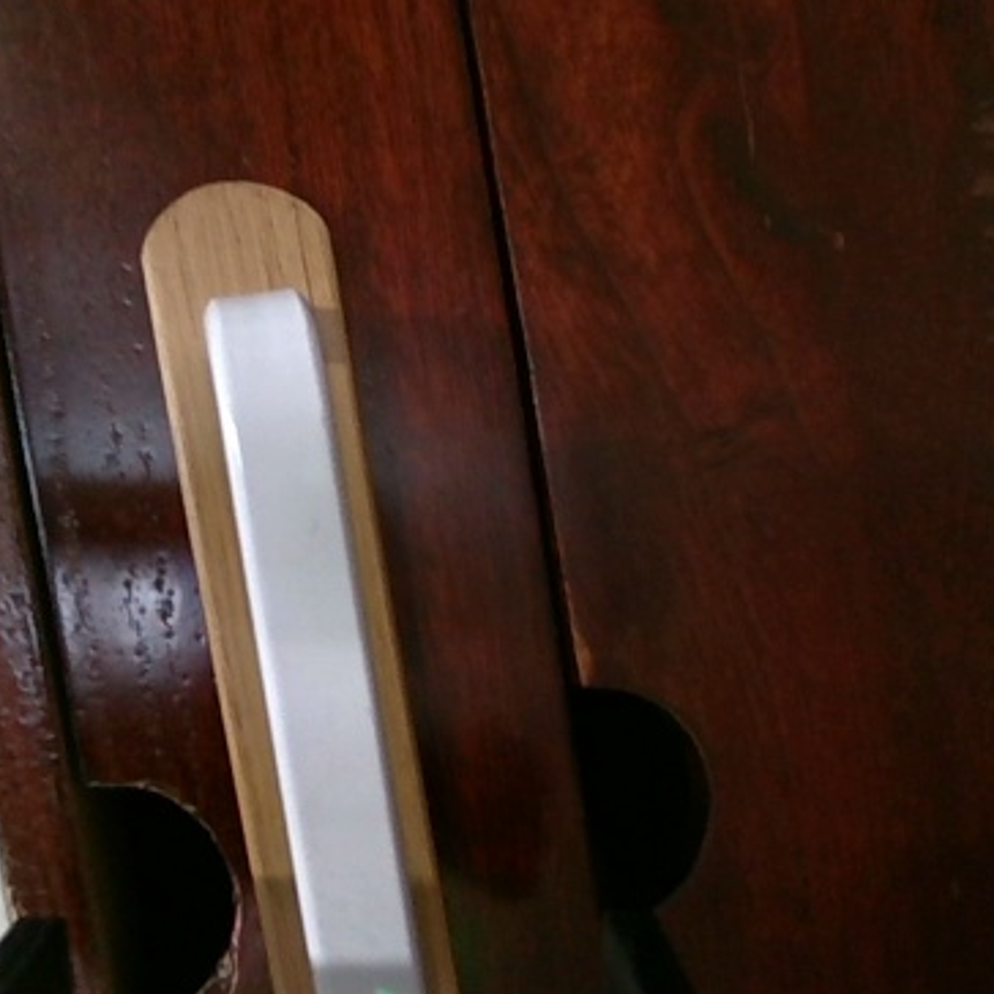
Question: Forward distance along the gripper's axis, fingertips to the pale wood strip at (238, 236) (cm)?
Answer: 1.1 cm forward.

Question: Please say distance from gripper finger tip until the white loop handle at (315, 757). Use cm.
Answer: Looks like 3.8 cm.

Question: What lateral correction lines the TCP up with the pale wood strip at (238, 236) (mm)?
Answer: Something like 12 mm to the left.

